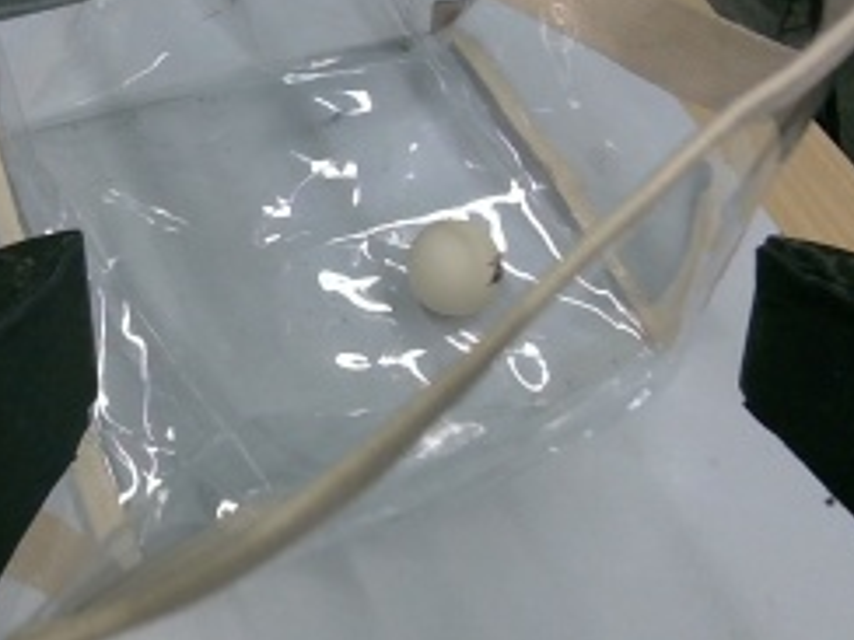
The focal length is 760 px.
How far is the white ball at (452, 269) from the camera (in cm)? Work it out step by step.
Physical size ≈ 3.9 cm
Opposite edges: (411, 269), (498, 269)
Size in the image = 498 − 411 = 87 px
Distance from the camera = focal length × physical size ÷ size in the image = 760 × 3.9 ÷ 87 = 34.1 cm
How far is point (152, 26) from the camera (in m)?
0.38
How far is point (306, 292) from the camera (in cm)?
32.5
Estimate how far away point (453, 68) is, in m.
0.40
